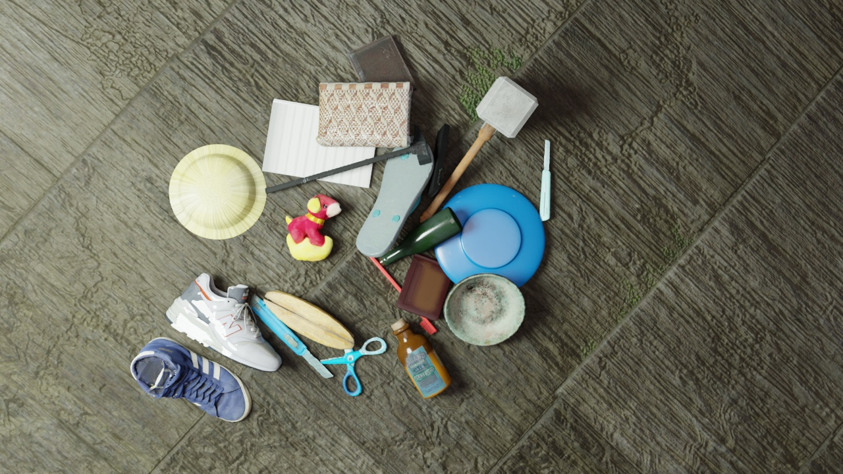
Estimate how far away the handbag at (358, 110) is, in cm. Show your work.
Opposite edges: (318, 115), (409, 115)
Physical size across the line of sight ≈ 17.3 cm
Apparent size = 409 - 318 = 91 px
Focal length ≈ 600 px
Distance = focal length · physical size / apparent size = 600 · 17.3 / 91 = 114.1 cm
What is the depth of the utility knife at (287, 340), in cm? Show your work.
Opposite edges: (250, 298), (328, 378)
Physical size across the line of sight ≈ 21.6 cm
Apparent size = √((328 - 250)² + (378 - 298)²) = 112 px
Distance = focal length · physical size / apparent size = 600 · 21.6 / 112 = 115.7 cm
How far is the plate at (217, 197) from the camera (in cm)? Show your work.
Opposite edges: (168, 193), (266, 193)
Physical size across the line of sight ≈ 18.8 cm
Apparent size = 266 - 168 = 98 px
Distance = focal length · physical size / apparent size = 600 · 18.8 / 98 = 115.1 cm
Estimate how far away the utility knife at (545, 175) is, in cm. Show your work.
Opposite edges: (546, 139), (544, 221)
Physical size across the line of sight ≈ 16.5 cm
Apparent size = √((546 - 544)² + (221 - 139)²) = 82 px
Distance = focal length · physical size / apparent size = 600 · 16.5 / 82 = 120.7 cm
